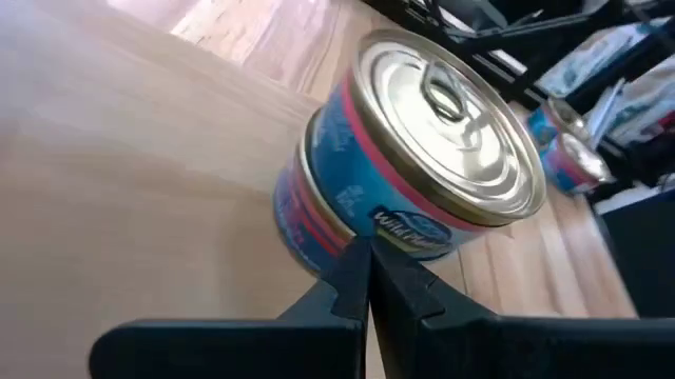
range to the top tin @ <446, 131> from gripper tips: 2 inches
